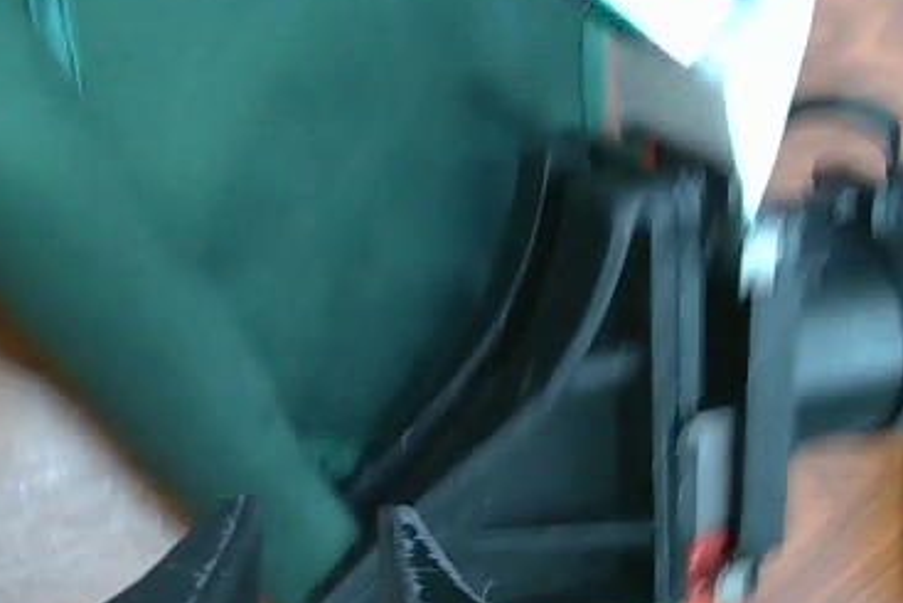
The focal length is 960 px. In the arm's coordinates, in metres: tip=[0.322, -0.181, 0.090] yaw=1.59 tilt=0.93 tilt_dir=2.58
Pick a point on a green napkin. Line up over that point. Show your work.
Green napkin: at (198, 47)
Going straight down, the gripper lands at: (116, 446)
Error right in the image ≈ 0.020 m
Error up in the image ≈ 0.088 m
Image right, in the arm's axes = (cos(yaw), sin(yaw)) = (cos(1.59), sin(1.59)) = (-0.019, 1.000)
Image up, in the arm's axes = (-sin(yaw), cos(yaw)) = (-1.000, -0.019)
Move = error right × image right + error up × image up = 0.020 × (-0.019, 1.000) + 0.088 × (-1.000, -0.019) = (-0.088, 0.018) m
Target = tip + move = (0.322, -0.181) + (-0.088, 0.018) = (0.234, -0.163) m
Distance to move = √((-0.088)² + 0.018²) = 0.090 m
Already lined up (within 0.02 m)? 0.090 ≥ 0.02, so no
